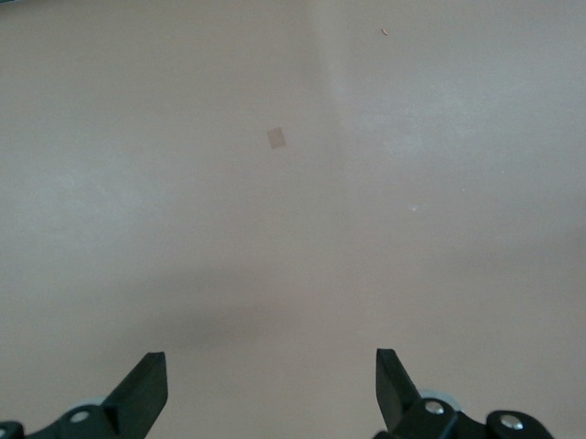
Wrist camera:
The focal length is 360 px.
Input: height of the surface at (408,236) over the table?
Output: 0 mm
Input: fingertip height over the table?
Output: 409 mm
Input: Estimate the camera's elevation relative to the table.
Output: 566 mm
